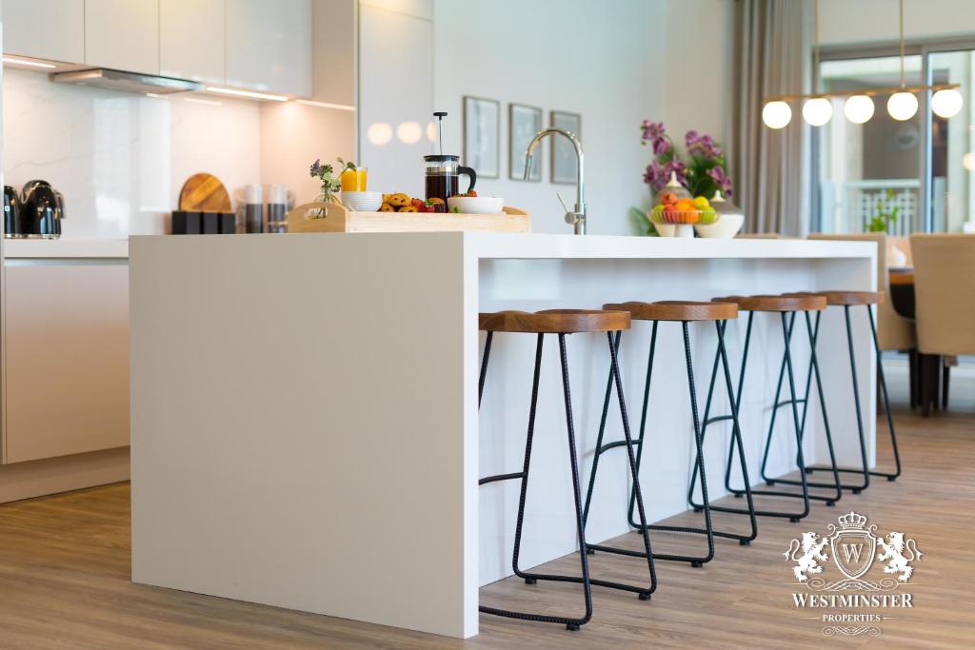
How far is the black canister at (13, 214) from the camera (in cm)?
466.8
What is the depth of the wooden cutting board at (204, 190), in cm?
579.3
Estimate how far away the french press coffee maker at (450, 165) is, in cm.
330.7
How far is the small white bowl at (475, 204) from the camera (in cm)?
321.9
